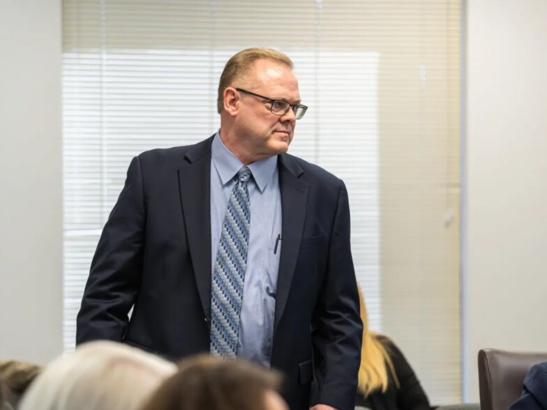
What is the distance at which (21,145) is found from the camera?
8.14m

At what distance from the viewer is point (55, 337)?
27.3ft

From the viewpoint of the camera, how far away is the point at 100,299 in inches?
208

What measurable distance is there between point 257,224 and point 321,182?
0.34 metres

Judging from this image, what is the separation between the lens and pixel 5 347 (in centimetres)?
821

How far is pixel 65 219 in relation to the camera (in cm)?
842

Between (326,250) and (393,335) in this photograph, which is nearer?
(326,250)

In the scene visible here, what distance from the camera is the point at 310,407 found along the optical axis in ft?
18.4

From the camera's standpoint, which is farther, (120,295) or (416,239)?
(416,239)

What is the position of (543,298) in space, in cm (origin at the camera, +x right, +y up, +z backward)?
(129, -45, -875)

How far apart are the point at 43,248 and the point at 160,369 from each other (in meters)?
6.08

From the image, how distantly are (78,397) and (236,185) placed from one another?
11.1ft

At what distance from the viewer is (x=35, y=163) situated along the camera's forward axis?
26.8 ft

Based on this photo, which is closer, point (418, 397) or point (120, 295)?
point (120, 295)

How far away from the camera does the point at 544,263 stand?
344 inches

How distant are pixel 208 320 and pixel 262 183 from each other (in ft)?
1.72

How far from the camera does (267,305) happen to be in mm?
5309

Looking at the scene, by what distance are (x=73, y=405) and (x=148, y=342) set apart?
127 inches

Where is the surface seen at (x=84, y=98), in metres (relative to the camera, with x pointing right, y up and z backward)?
(-0.87, 0.49, -8.40)

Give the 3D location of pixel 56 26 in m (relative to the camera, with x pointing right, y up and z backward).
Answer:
(-0.97, 0.79, -8.18)

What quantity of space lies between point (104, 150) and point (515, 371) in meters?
3.16
